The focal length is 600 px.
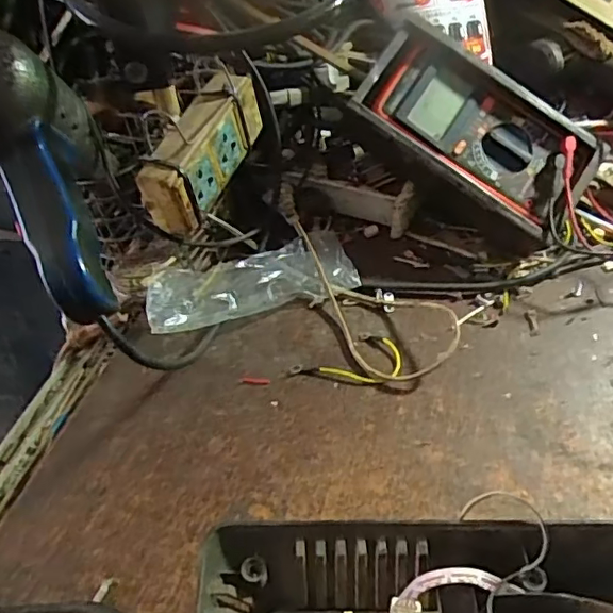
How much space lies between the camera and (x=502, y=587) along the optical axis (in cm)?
30.2

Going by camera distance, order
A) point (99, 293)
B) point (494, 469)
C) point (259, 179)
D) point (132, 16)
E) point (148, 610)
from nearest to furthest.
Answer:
1. point (99, 293)
2. point (148, 610)
3. point (494, 469)
4. point (132, 16)
5. point (259, 179)

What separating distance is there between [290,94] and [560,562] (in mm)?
414

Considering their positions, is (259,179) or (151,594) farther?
(259,179)

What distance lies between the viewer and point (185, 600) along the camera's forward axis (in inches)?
13.69

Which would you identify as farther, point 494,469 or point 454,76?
point 454,76

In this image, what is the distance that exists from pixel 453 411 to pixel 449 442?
25mm

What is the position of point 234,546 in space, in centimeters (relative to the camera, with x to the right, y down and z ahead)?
(-3.8, 12.8, 32.3)

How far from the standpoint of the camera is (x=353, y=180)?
0.54m

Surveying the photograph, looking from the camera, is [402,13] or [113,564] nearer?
[113,564]

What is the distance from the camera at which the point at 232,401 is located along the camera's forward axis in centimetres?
43.9

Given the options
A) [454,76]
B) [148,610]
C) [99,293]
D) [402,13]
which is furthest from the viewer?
[402,13]

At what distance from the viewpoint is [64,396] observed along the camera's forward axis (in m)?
0.47

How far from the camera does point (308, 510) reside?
0.38 metres

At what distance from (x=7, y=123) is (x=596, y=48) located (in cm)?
54.3

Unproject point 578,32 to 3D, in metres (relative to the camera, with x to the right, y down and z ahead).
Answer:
(0.265, -0.267, 0.588)

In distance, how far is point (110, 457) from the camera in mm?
413

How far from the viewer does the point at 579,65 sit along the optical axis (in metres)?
0.61

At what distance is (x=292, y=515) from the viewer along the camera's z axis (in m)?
0.38

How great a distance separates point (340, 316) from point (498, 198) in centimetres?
15.8

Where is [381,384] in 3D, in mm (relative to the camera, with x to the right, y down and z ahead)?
(55, 57, 441)

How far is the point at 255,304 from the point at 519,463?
0.742 ft

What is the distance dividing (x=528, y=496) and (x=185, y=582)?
0.714 feet
